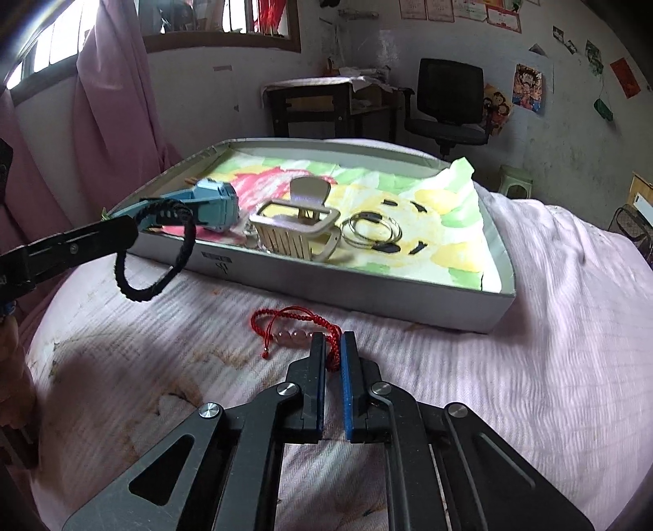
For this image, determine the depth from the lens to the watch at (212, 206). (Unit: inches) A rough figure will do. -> About 7 in.
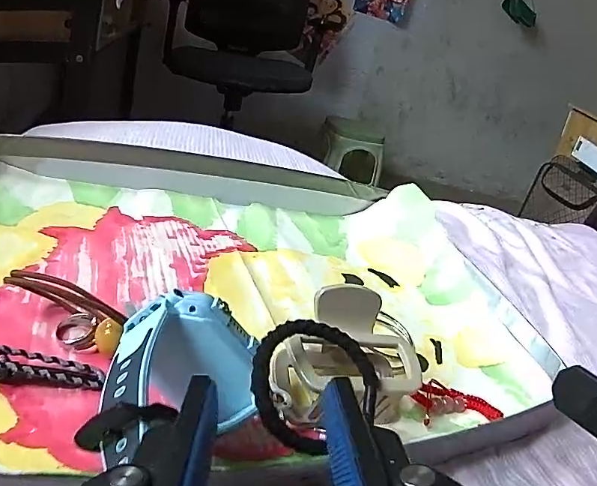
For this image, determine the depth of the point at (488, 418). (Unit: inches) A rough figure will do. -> About 9 in.
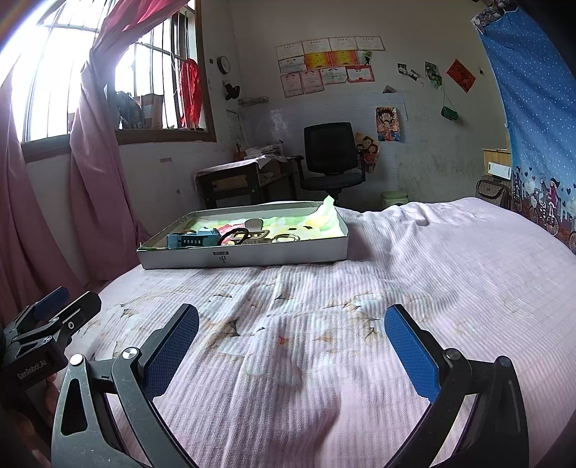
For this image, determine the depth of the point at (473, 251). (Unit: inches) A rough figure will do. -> About 11 in.
